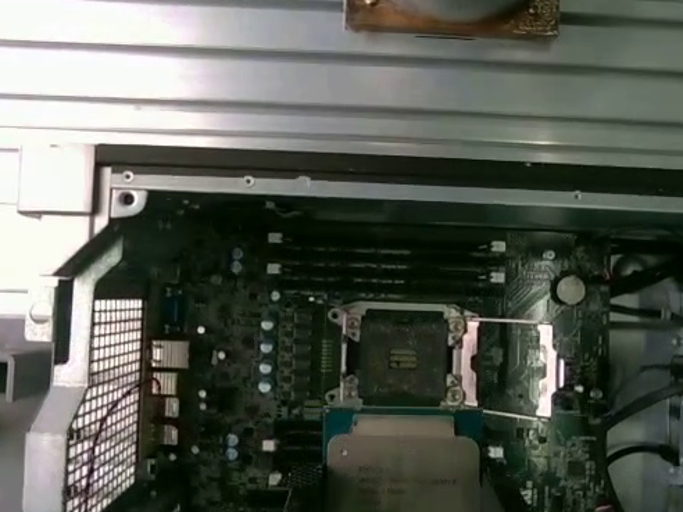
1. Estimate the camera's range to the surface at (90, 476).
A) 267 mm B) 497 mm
A
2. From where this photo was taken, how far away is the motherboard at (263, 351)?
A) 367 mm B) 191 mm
A
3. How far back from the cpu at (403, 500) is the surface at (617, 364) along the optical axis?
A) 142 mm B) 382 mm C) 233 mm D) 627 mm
C
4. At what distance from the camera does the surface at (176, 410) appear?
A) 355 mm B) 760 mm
A
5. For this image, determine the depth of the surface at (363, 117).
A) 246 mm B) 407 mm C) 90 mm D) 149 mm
B
